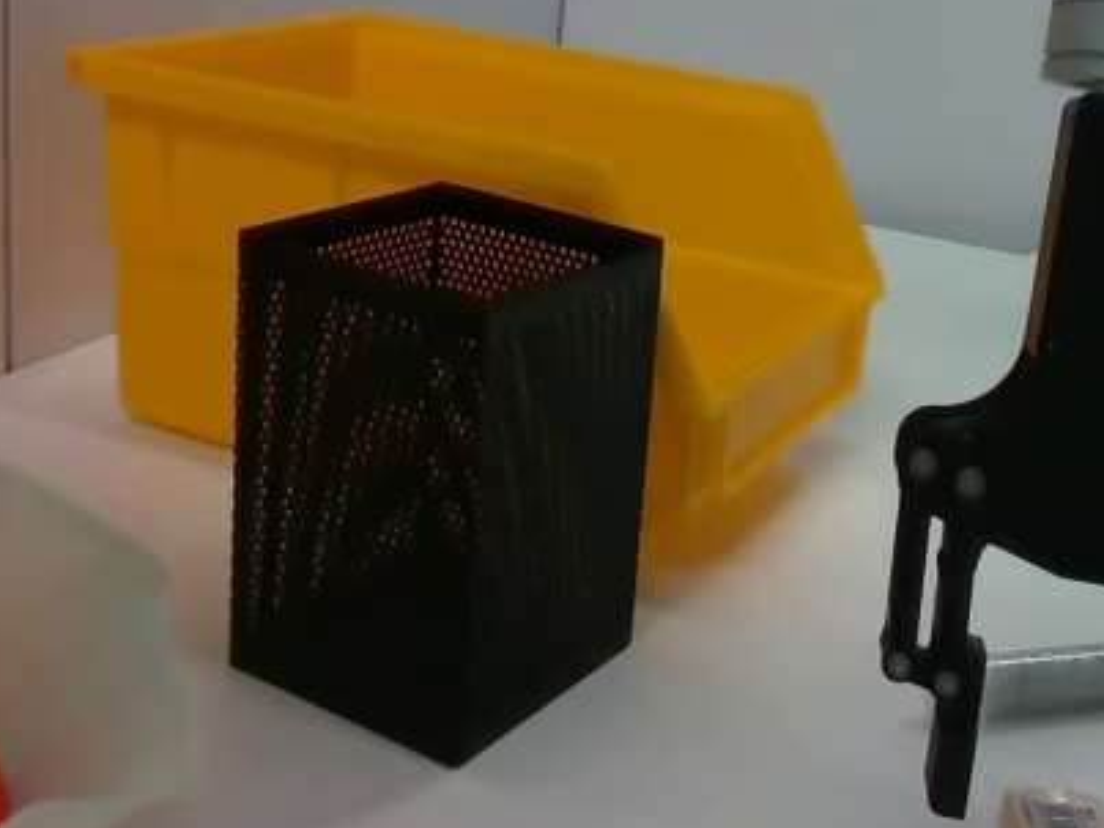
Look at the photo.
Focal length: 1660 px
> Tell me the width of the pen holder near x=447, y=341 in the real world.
~9.6 centimetres.
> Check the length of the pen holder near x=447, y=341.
~13.8 centimetres.
